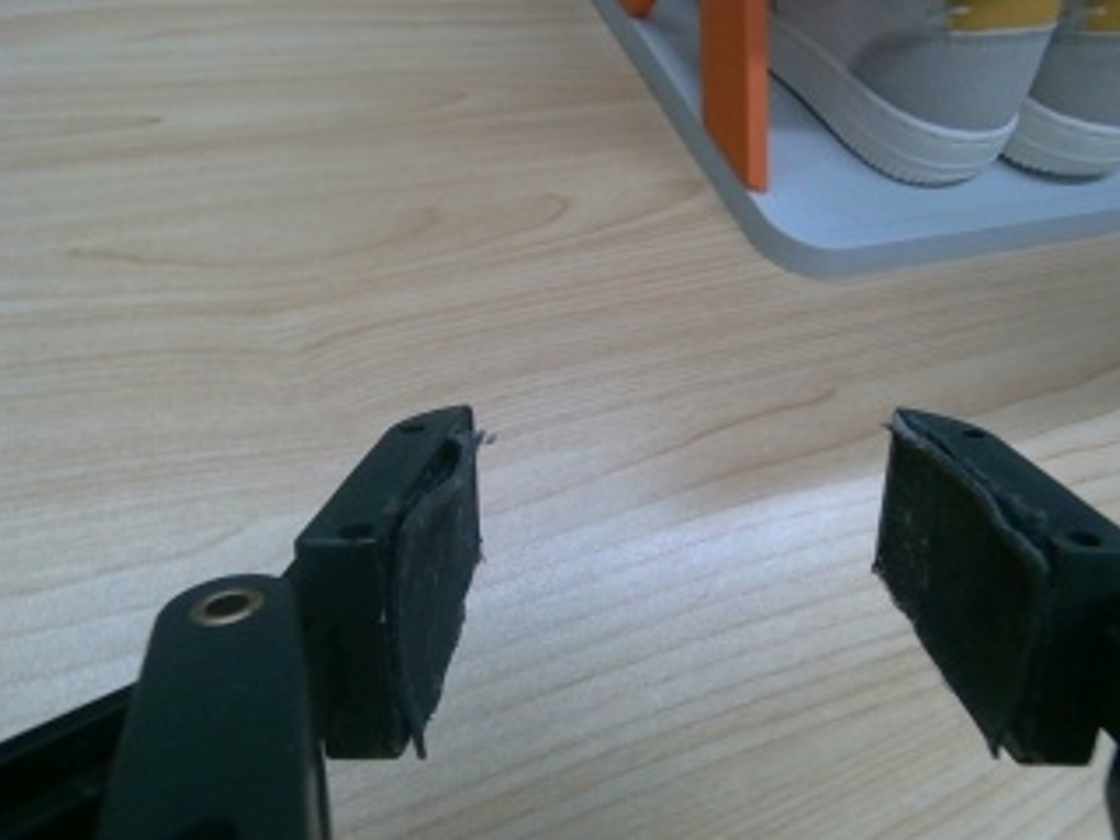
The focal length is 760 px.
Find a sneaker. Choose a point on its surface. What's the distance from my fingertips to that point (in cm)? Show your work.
Where the fingertips would meet: at (674, 470), depth ≈ 11.4 cm
Sneaker: at (911, 71), depth ≈ 24.6 cm
Ahead = object depth − fingertip depth = 24.6 − 11.4 = 13.2 cm
Right of the fingertips ≈ 8.9 cm
Down from the fingertips ≈ -12.1 cm
Straight-line distance = √(ahead² + right² + down²) = √(13.2² + 8.9² + (-12.1)²) = 20.0 cm
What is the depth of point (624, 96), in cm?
28.9
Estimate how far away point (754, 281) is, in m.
0.240
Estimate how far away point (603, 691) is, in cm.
15.9
